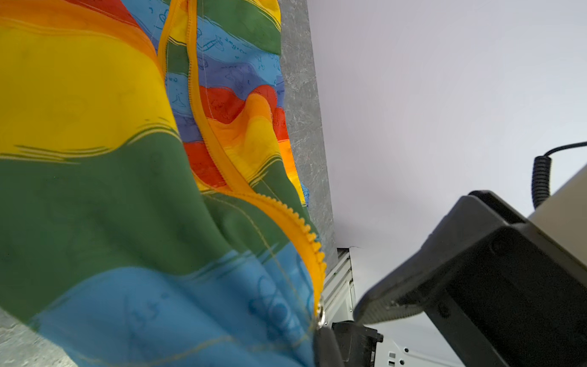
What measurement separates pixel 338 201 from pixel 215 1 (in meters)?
0.53

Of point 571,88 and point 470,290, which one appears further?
point 571,88

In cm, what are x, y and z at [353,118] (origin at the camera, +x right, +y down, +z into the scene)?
(15.0, -15.1, 71.1)

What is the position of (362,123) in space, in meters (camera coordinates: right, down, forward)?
(0.171, -0.138, 0.704)

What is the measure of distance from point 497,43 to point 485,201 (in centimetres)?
60.2

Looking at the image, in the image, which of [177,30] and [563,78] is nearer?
[177,30]

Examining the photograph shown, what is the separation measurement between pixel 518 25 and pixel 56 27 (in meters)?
0.72

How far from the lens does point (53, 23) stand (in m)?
0.14

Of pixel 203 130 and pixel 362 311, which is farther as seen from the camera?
pixel 203 130

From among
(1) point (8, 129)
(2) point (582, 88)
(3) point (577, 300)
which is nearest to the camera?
(3) point (577, 300)

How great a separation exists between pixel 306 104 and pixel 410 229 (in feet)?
1.24

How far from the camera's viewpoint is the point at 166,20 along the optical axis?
0.30 m

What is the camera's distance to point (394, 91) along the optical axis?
0.66 metres

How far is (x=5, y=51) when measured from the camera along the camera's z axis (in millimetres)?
131

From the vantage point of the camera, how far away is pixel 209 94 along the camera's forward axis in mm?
328

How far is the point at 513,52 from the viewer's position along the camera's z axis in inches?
21.79

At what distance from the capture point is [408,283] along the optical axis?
12.6 centimetres

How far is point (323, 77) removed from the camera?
0.73 meters

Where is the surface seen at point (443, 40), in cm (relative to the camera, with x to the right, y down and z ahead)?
(32.2, -28.5, 60.5)

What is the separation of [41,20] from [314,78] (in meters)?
0.61

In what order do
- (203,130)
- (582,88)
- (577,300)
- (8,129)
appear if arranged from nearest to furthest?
(577,300)
(8,129)
(203,130)
(582,88)

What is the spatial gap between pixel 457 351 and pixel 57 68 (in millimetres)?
220

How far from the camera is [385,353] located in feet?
1.31
